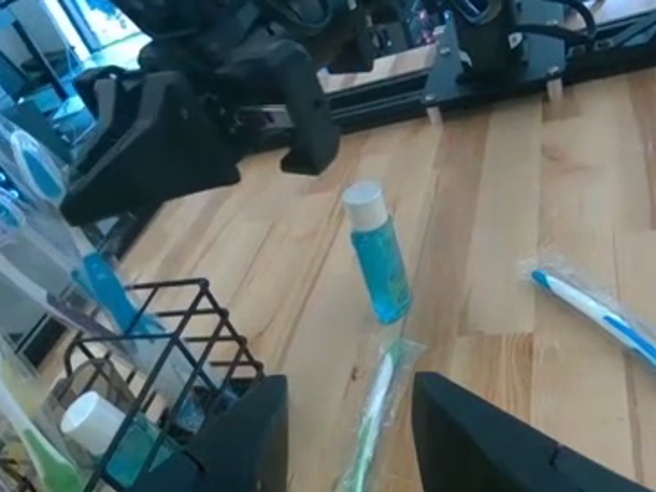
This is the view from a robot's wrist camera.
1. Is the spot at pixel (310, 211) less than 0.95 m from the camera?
Yes
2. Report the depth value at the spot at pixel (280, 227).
52.2 cm
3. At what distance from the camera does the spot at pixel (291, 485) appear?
30.4 cm
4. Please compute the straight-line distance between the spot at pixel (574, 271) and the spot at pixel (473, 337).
7.5 cm
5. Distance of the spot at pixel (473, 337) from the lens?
34.1 cm
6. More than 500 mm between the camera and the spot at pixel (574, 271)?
No
